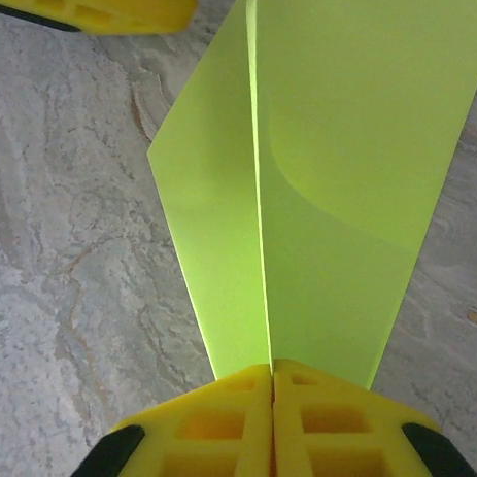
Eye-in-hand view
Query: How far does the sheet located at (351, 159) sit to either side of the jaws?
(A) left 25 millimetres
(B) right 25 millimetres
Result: B
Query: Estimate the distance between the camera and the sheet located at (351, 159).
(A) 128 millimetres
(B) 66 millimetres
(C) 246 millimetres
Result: A
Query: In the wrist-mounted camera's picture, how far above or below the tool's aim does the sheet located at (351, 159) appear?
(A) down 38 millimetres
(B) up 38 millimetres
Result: B
